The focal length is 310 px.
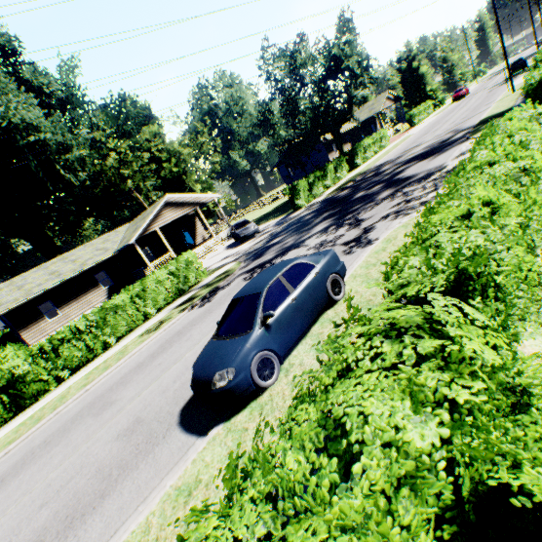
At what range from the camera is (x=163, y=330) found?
14384mm

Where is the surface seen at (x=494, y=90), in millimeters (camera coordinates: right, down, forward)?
(27105, -21800, 37637)

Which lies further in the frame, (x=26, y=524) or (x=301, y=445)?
(x=26, y=524)

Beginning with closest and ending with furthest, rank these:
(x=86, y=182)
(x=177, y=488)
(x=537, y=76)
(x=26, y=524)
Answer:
(x=177, y=488)
(x=26, y=524)
(x=537, y=76)
(x=86, y=182)

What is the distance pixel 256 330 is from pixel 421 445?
190 inches

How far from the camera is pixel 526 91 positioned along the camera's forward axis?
15.4 metres

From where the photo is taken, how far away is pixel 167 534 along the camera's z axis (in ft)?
14.0

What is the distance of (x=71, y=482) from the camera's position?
6901 millimetres

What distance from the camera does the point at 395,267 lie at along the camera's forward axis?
387cm

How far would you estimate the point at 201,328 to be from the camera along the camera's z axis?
39.5 feet

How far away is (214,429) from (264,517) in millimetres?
4442

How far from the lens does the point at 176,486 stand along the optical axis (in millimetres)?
4998

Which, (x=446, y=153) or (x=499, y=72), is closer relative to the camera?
(x=446, y=153)

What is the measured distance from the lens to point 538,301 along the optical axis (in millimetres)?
4688

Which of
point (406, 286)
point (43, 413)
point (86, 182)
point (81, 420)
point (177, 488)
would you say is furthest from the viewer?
point (86, 182)

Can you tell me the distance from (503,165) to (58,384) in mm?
18654

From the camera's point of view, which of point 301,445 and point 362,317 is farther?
point 362,317

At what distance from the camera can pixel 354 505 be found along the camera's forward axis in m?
1.53

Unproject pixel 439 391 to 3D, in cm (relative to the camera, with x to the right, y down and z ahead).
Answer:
(119, 85, 211)

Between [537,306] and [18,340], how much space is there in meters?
40.7

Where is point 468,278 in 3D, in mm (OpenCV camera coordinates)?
(2233, 86, 3426)

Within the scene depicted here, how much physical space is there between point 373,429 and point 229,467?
1.13 metres

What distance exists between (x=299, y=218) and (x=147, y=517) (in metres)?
20.5
